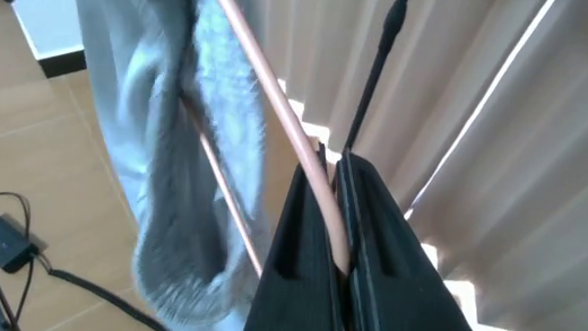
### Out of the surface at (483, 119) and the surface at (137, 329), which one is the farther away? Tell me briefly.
The farther one is the surface at (137, 329).

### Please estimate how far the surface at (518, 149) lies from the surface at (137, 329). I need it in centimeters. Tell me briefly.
About 111.8 centimetres.

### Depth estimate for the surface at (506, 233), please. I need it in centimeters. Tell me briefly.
About 91.5 centimetres.

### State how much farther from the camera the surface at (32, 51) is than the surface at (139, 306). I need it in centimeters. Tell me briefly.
The surface at (32, 51) is 59.6 centimetres farther back.

